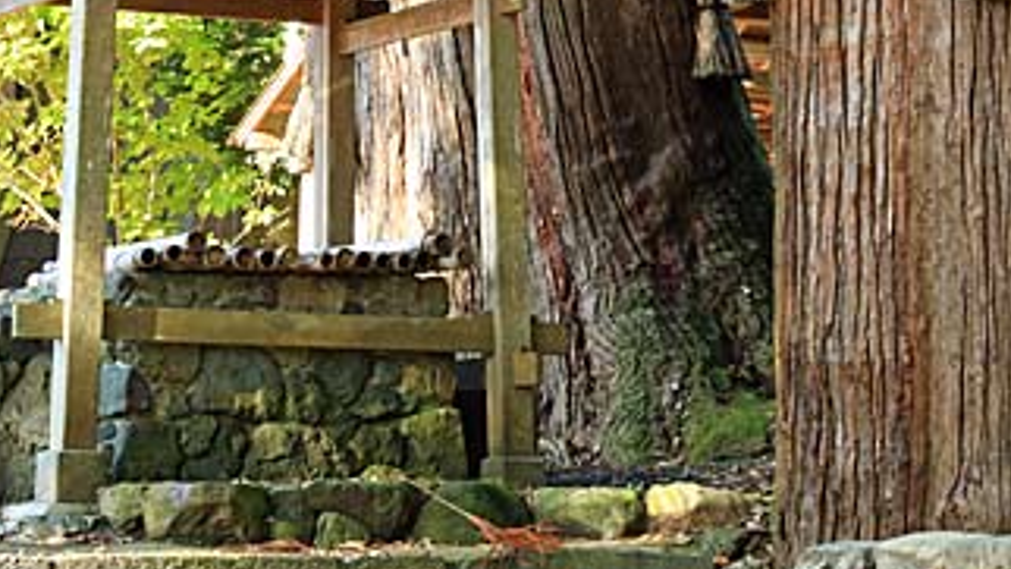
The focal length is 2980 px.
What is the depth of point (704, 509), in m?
10.336
